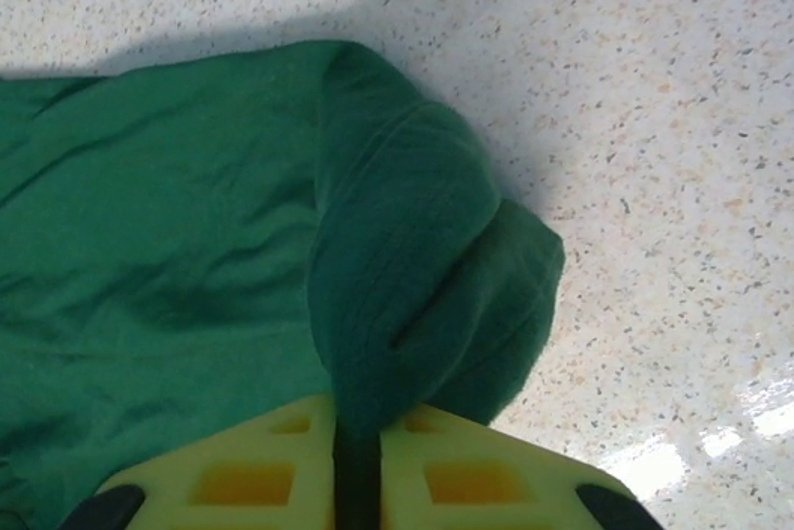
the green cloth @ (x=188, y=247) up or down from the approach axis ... Down
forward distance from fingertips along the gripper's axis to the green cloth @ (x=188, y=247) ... 0.23 metres
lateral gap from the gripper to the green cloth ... Left 0.10 metres
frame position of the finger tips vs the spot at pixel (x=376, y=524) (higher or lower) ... Higher
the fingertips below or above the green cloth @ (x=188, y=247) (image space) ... Below
